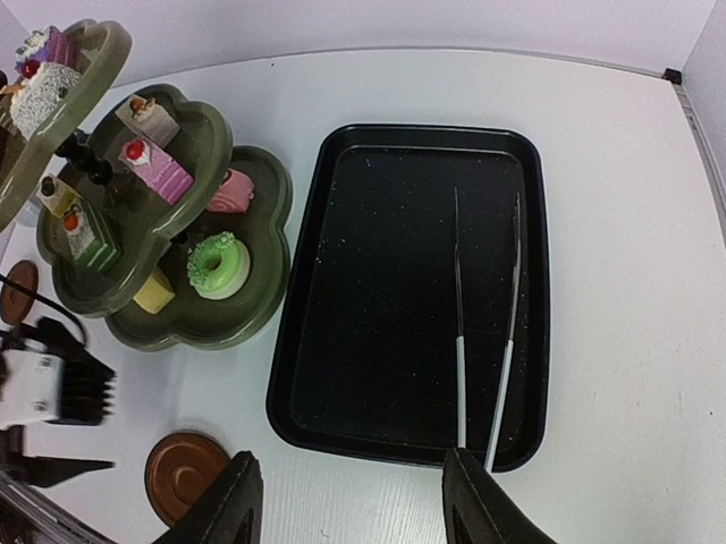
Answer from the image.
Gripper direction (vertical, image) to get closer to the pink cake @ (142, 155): up.
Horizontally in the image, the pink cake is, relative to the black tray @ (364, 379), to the left.
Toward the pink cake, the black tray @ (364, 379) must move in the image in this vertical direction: up.
